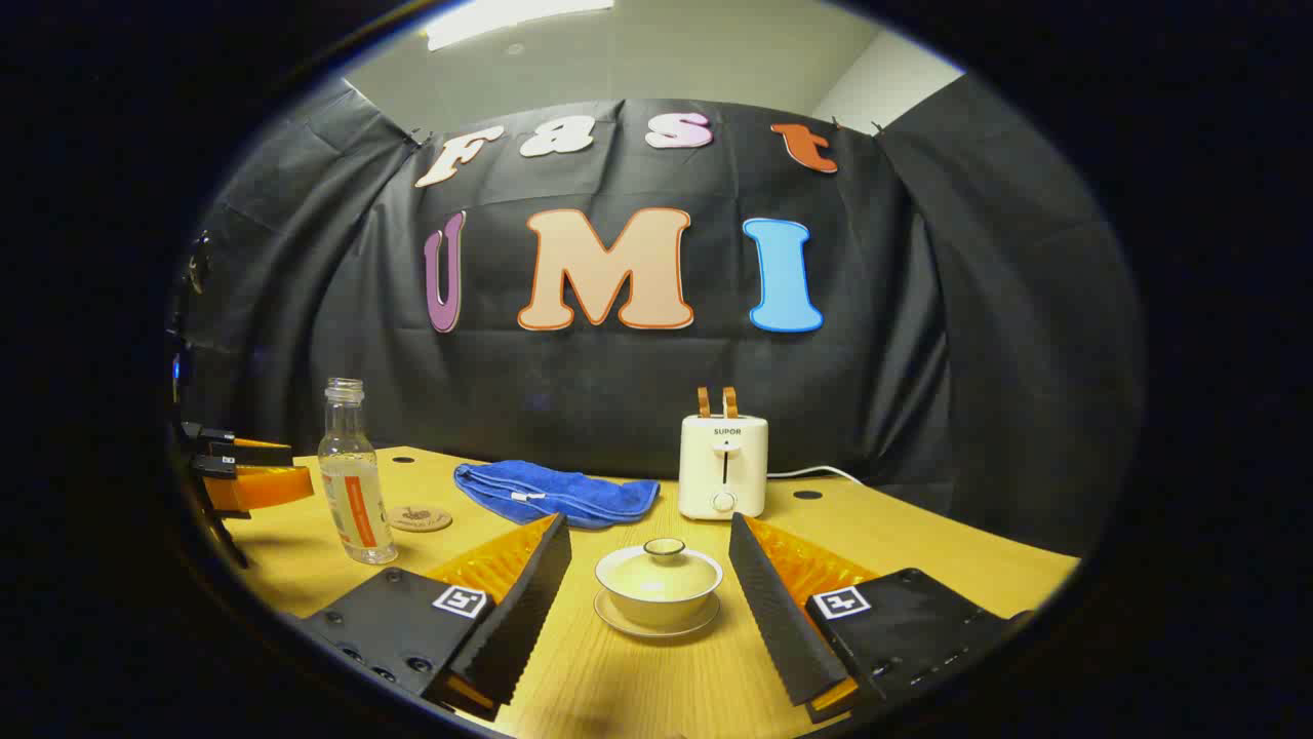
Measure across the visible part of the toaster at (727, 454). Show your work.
True size ~ 13.2 cm
Edges: (679, 453), (767, 455)
Size in pixels = sqrt((767 - 679)**2 + (455 - 453)**2) = 88 px
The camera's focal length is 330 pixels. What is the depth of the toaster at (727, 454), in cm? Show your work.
Distance = focal length * true size / size in pixels = 330 * 13.2 / 88 = 49.5 cm
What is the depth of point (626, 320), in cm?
68.3
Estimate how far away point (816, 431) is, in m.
0.673
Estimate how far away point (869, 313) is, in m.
0.657
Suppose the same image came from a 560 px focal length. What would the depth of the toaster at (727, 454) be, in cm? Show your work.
Distance = focal length * true size / size in pixels = 560 * 13.2 / 88 = 84.0 cm
